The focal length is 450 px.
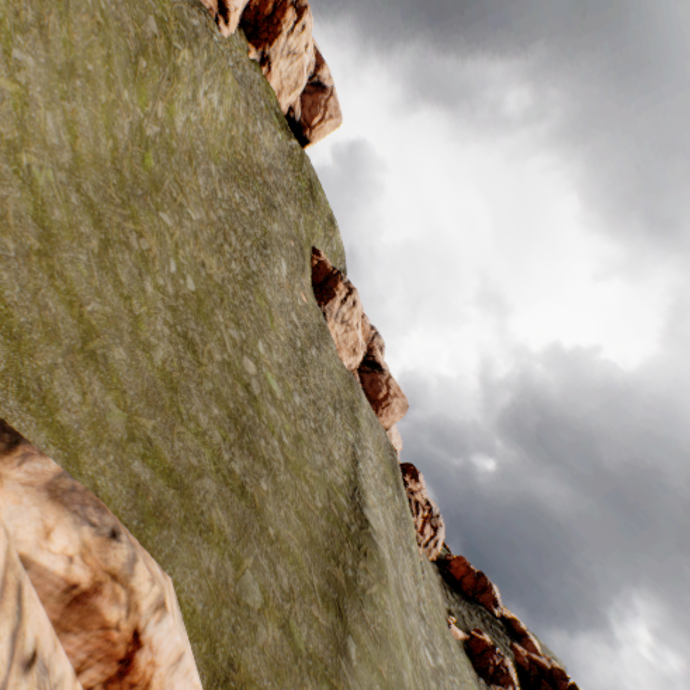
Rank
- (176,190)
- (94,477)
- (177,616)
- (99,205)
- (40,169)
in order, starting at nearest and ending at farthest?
(177,616)
(94,477)
(40,169)
(99,205)
(176,190)

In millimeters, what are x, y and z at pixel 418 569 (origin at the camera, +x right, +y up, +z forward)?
(6500, -20691, 41593)

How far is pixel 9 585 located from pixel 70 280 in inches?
419

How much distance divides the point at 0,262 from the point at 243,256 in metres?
21.9

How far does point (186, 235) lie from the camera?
24433 millimetres

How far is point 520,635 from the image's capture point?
56.1 meters

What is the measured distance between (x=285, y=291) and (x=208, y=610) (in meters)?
30.6

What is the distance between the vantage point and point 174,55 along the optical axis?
2602 centimetres

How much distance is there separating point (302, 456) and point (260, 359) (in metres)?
6.43

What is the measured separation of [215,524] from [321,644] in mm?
6295

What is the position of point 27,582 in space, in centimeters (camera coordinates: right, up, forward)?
(-459, -342, 603)

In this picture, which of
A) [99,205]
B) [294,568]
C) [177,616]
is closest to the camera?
[177,616]

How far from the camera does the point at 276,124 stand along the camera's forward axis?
61.8 m

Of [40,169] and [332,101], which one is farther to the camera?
[332,101]

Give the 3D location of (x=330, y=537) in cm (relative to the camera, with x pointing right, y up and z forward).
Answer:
(-84, -1004, 2322)

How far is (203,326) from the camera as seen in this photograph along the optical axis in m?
22.1

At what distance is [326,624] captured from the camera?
17490 millimetres

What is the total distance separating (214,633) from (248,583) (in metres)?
2.62

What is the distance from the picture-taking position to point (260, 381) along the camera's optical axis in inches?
1014

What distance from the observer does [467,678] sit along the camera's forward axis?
40.7 meters

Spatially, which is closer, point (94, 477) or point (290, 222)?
point (94, 477)

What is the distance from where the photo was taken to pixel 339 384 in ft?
146
